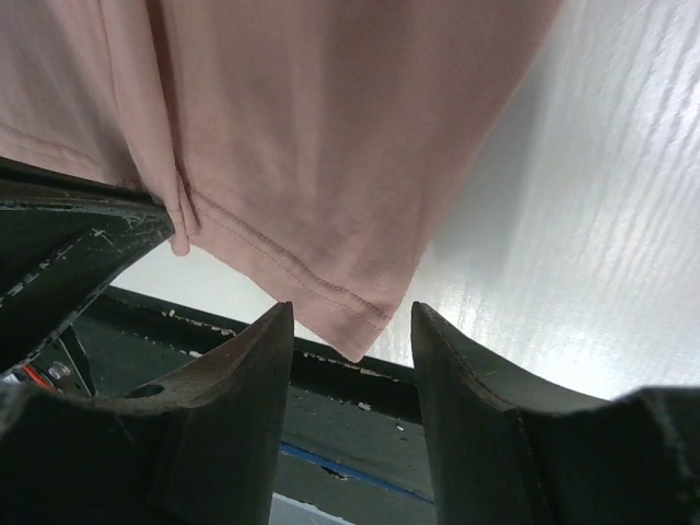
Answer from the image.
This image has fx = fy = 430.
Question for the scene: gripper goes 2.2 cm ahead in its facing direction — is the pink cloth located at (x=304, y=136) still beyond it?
yep
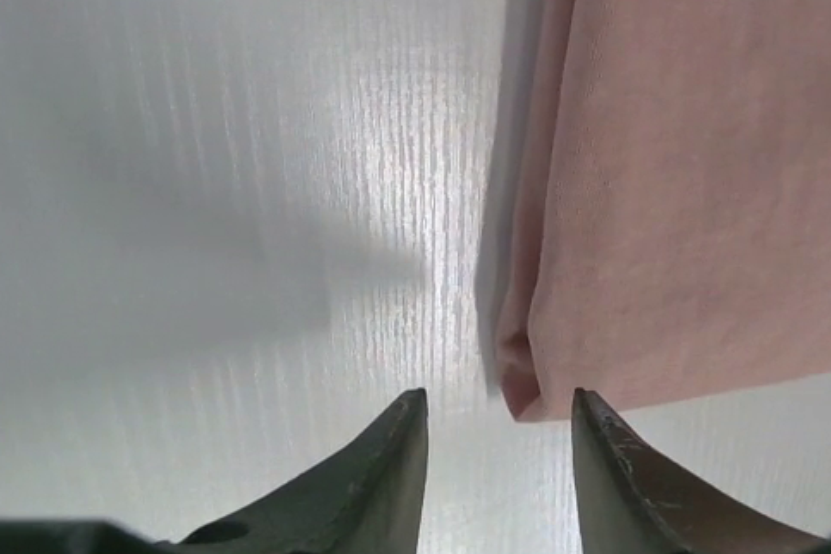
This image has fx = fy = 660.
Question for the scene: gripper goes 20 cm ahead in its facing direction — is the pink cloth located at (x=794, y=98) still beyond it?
nope
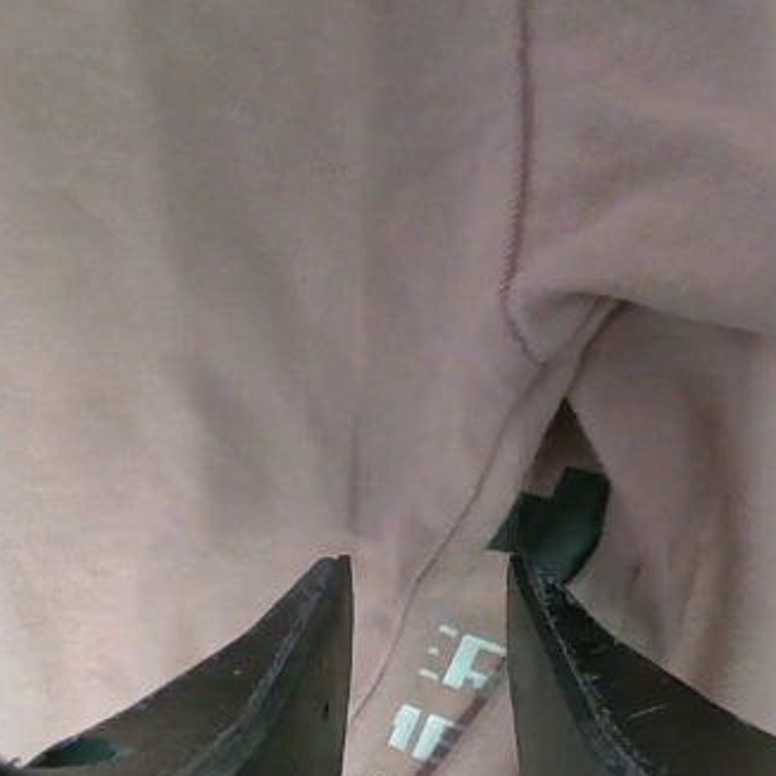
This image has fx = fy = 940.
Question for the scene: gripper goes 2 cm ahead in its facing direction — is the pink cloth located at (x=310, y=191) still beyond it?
yep
